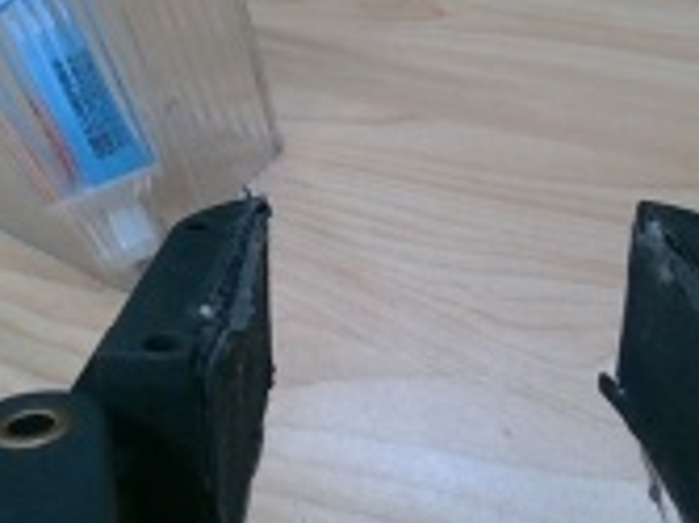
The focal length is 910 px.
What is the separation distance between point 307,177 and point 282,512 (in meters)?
0.124

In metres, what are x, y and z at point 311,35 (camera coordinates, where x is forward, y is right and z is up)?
(0.371, -0.015, 0.093)

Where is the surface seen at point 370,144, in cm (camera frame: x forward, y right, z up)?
(31.8, 0.8, 4.1)

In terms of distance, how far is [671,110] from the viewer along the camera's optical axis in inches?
11.72

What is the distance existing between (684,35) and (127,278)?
21.1 centimetres

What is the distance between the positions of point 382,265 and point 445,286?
22 mm

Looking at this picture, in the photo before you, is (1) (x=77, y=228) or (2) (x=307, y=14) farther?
(2) (x=307, y=14)

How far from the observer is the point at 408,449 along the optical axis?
0.234 m

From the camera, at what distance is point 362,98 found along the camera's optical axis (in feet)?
1.106

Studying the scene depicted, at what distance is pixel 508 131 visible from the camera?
307 millimetres

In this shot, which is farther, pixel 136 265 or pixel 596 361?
pixel 136 265

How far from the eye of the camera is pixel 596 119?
0.991ft

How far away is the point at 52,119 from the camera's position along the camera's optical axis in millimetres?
239

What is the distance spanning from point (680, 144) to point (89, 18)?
181 millimetres

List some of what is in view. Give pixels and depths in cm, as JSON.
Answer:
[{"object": "holder", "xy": [94, 73], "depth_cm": 24.2}]

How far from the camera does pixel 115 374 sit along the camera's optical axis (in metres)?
0.072

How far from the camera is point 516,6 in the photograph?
1.171 ft

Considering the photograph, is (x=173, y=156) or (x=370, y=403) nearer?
(x=370, y=403)
